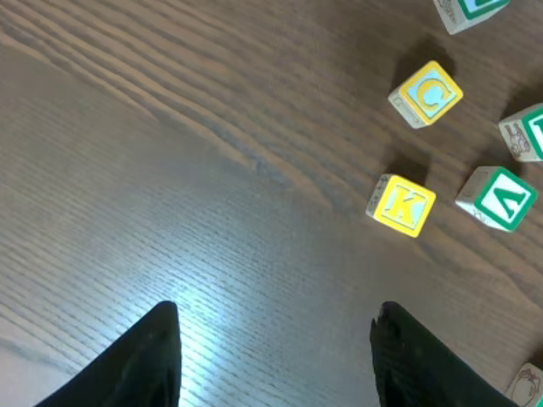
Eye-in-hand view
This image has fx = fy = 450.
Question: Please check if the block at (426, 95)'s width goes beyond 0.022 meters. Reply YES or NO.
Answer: YES

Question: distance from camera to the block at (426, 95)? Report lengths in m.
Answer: 0.274 meters

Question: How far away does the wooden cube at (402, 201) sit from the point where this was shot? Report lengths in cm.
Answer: 27.4 centimeters

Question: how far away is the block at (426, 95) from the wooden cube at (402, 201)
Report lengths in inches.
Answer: 2.6 inches

